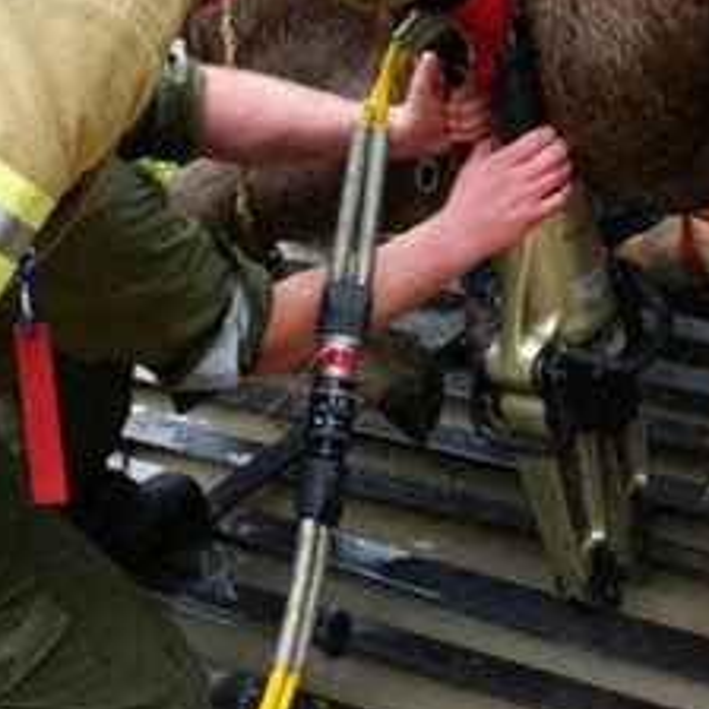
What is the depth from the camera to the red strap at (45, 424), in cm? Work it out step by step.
Edges: (29, 321), (51, 508)
Actual span parallel to the image plane ≈ 22.0 cm
Span in pixels = √((51 - 29)² + (508 - 321)²) = 188 px
Focal length ≈ 1940 px
Depth = focal length × actual span / span in pixels = 1940 × 22.0 / 188 = 227.0 cm
